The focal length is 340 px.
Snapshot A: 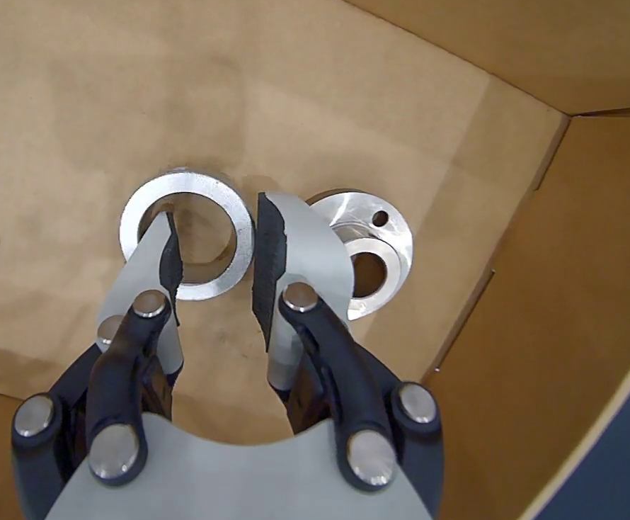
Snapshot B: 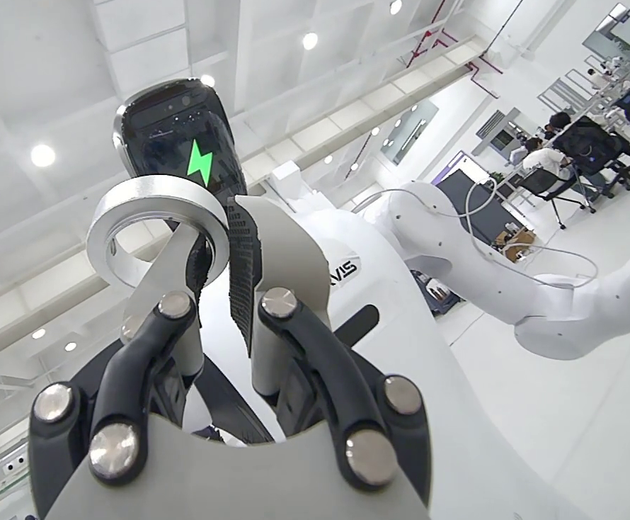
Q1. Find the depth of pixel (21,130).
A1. 2385 millimetres

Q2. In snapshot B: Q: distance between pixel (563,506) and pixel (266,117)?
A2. 4649 millimetres

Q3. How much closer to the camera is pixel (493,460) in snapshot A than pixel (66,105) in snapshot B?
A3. 2369 millimetres

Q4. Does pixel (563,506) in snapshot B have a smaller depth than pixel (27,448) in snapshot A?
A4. no

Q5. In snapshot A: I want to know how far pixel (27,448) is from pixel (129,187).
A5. 92 millimetres

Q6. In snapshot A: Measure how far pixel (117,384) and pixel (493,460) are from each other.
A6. 145 millimetres

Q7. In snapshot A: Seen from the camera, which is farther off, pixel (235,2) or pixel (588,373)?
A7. pixel (588,373)

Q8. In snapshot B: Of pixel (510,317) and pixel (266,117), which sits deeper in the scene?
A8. pixel (266,117)

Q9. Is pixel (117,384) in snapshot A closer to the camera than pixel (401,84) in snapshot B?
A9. yes

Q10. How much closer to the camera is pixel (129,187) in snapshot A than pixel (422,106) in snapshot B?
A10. 6084 millimetres

